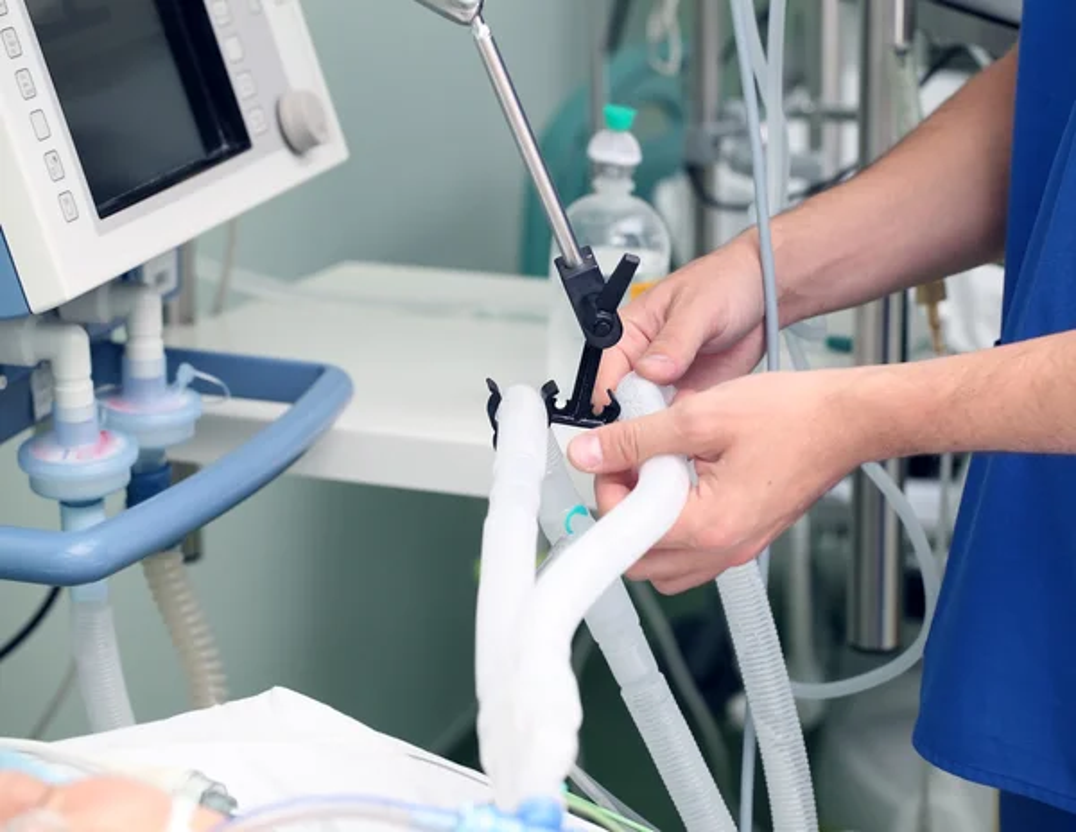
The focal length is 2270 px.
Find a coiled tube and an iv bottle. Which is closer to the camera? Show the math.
Coiled tube: at (187, 628), depth ≈ 148.6 cm
Iv bottle: at (608, 235), depth ≈ 174.1 cm
Compare the depths: 148.6 < 174.1
Closer: coiled tube
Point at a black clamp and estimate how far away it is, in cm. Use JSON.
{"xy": [596, 336], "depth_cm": 124.4}
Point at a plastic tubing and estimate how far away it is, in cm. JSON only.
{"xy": [572, 601], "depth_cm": 101.8}
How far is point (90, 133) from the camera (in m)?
1.359
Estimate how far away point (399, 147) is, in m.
2.340
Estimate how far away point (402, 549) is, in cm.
238.3
